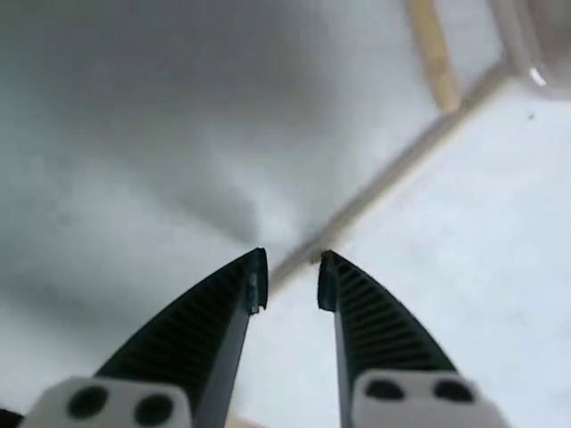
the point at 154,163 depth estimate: 4.6in
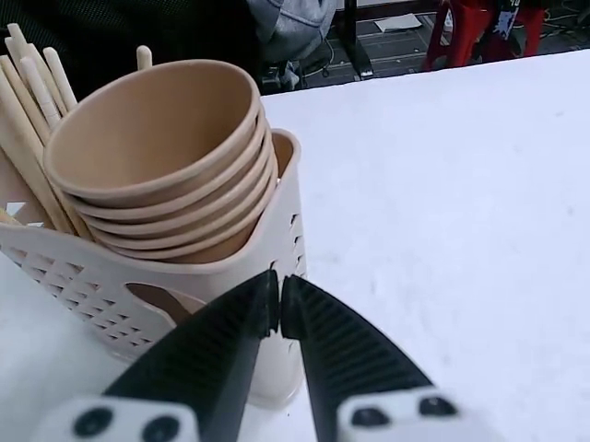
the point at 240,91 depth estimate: 6.0in
